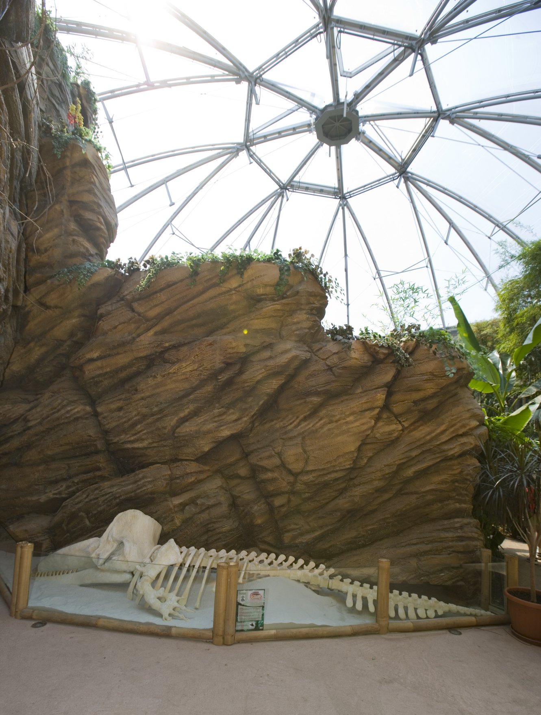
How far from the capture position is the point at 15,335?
11.1 m

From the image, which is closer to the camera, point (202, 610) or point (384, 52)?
point (202, 610)

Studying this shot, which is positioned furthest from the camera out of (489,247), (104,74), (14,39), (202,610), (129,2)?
(489,247)

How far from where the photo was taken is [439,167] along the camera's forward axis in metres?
14.7

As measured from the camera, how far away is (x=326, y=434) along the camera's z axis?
9.27 meters

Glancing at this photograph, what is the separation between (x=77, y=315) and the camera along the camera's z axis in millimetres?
11164

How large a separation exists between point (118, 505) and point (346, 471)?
199 inches

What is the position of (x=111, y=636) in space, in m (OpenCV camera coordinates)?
(-2.19, 3.86, 5.76)

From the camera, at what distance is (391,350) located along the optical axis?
9727mm

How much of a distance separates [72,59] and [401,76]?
995 cm

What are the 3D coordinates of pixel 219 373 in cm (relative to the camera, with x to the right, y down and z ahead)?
(-118, 36, 972)

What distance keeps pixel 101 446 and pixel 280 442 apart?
166 inches

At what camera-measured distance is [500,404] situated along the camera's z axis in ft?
42.0

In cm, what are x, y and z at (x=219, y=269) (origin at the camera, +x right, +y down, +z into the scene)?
(-127, -220, 1038)

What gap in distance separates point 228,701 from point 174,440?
5707 mm

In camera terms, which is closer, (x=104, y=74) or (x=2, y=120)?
(x=2, y=120)

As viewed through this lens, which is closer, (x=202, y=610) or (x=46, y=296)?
(x=202, y=610)

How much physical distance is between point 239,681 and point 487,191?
51.5 feet

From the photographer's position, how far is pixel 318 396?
959 cm

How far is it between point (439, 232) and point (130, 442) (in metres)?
13.8

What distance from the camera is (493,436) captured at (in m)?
10.6

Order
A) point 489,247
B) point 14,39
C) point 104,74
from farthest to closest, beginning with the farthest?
point 489,247 > point 104,74 > point 14,39

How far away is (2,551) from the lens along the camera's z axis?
29.1 feet
